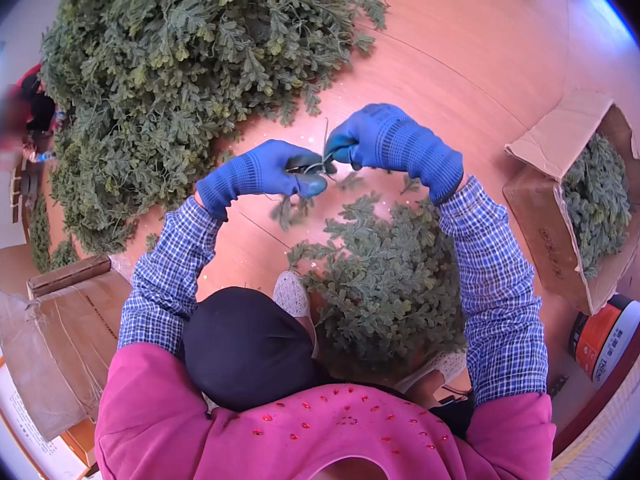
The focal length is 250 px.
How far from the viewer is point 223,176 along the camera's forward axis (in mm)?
264

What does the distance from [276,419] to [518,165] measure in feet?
2.23

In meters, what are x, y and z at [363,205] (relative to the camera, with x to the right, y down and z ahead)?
(0.091, -0.072, 0.505)

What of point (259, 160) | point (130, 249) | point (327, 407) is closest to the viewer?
point (327, 407)

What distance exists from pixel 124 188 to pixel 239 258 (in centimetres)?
40.3

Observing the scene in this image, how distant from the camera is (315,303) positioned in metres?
0.60

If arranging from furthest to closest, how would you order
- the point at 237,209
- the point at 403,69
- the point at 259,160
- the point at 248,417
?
the point at 237,209 > the point at 403,69 > the point at 259,160 > the point at 248,417

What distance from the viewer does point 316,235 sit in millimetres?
569

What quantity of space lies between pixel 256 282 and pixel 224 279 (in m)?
0.11

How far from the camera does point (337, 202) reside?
0.55 m

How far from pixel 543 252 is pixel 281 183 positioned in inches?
21.85

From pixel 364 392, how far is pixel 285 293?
346mm

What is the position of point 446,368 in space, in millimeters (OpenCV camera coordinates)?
(325, 326, 508)

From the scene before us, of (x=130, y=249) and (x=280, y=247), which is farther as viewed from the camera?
(x=130, y=249)

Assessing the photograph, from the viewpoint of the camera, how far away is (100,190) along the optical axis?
1.540 feet

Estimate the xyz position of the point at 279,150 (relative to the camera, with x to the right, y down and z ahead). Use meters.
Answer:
(-0.048, -0.108, 0.282)

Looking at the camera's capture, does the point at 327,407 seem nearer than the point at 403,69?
Yes

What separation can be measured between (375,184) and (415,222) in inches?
4.83

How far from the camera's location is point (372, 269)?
1.653 feet

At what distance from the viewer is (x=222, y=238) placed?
0.64 meters

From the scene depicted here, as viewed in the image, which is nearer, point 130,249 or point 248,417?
point 248,417

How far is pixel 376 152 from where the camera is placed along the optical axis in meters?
0.23

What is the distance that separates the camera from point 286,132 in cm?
55.2
